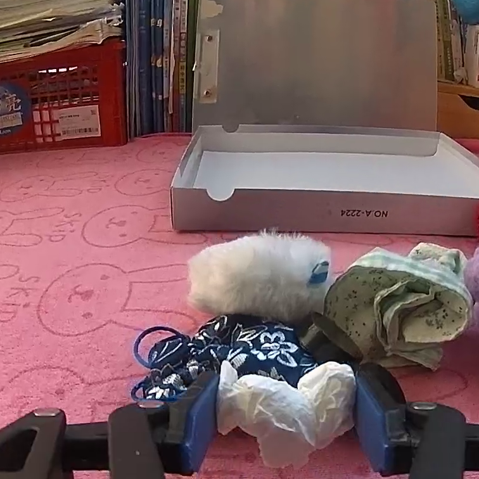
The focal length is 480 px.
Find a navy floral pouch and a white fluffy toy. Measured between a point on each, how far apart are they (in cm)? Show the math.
Navy floral pouch: pixel (237, 346), depth: about 19.8 cm
White fluffy toy: pixel (256, 274), depth: about 21.2 cm
Difference across the image: about 3.2 cm
Depth difference = 21.2 - 19.8 = 1.4 cm
Total distance = sqrt(difference across the image^2 + depth difference^2) = sqrt(3.2^2 + 1.4^2) = 3.5 cm
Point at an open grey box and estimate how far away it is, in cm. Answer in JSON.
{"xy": [326, 210], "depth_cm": 35.3}
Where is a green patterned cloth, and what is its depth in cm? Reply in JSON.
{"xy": [402, 305], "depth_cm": 21.2}
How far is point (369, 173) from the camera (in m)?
0.491
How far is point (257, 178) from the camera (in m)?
0.462
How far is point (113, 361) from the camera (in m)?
0.229
